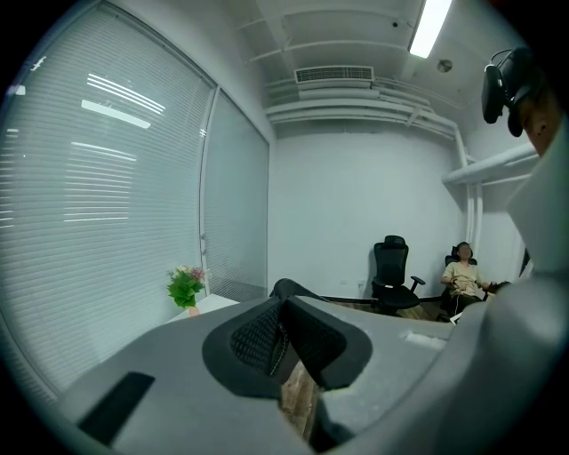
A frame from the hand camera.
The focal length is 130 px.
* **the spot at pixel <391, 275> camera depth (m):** 1.52
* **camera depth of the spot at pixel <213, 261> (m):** 0.93
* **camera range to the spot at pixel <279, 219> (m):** 1.98
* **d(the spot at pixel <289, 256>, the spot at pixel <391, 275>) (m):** 1.51
